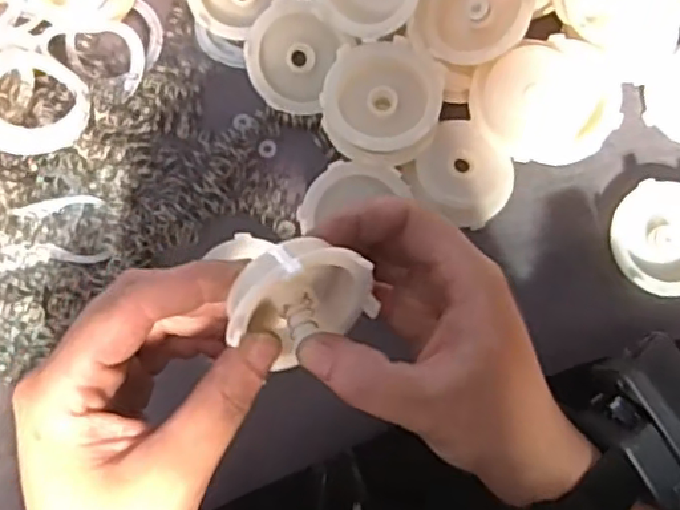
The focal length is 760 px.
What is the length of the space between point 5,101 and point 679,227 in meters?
0.339

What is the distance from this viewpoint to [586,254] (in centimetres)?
36.5

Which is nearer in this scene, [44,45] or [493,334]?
[493,334]

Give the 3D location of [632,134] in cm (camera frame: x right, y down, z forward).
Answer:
(14.9, -6.1, 37.9)

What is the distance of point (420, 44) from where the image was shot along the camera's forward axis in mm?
351

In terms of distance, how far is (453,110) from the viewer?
1.186 feet

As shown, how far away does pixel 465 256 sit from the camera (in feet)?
0.858

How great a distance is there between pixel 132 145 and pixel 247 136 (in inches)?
2.22

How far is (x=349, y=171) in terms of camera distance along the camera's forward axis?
1.167 ft

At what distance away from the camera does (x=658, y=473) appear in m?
0.264

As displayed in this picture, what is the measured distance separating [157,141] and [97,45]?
7.3cm

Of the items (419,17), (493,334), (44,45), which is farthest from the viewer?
(44,45)

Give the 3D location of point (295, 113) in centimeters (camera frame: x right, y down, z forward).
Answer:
(-2.2, -7.0, 37.4)

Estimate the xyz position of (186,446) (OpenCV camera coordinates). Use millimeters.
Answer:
(-47, 59, 234)

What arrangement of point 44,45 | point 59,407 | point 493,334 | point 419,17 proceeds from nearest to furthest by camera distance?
point 59,407 → point 493,334 → point 419,17 → point 44,45

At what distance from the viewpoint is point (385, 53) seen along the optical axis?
0.354 m

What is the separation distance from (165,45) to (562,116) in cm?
20.5

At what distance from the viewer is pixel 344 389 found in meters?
0.245

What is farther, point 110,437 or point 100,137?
point 100,137

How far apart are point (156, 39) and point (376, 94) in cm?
12.5

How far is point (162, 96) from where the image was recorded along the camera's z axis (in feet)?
1.255

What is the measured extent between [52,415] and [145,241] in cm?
15.0

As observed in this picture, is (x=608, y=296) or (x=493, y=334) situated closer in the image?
(x=493, y=334)
